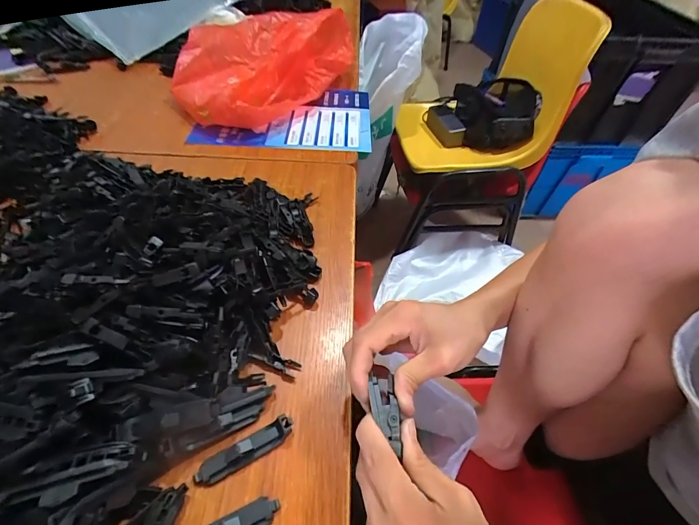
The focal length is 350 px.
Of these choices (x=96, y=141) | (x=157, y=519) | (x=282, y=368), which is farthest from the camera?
(x=96, y=141)

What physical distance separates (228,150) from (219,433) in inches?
15.88

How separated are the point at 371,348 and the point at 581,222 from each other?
160 millimetres

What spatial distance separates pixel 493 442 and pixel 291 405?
10.28 inches

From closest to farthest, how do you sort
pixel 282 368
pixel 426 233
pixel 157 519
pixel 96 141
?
pixel 157 519 → pixel 282 368 → pixel 96 141 → pixel 426 233

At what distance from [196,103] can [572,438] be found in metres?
0.655

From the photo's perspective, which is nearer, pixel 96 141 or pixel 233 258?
pixel 233 258

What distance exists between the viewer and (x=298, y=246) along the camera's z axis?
1.316 ft

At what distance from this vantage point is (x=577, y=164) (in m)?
1.197

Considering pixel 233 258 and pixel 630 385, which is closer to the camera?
pixel 630 385

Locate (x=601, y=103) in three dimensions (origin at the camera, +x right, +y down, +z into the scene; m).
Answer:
(0.749, -0.473, 1.045)

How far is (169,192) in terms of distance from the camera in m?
0.395

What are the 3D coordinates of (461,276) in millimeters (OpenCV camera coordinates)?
(312, 38, 982)

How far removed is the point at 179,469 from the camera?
0.264 metres

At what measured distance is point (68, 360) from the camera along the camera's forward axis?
264 millimetres

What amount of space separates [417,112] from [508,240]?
47.1 cm

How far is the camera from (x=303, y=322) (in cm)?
34.8

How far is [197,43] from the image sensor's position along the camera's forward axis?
1.983 feet

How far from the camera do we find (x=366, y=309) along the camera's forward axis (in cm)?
87.9

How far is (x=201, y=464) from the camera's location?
0.267 metres

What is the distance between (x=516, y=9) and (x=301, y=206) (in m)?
1.333

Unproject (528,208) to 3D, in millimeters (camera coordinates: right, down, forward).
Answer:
(674, -202, 1322)
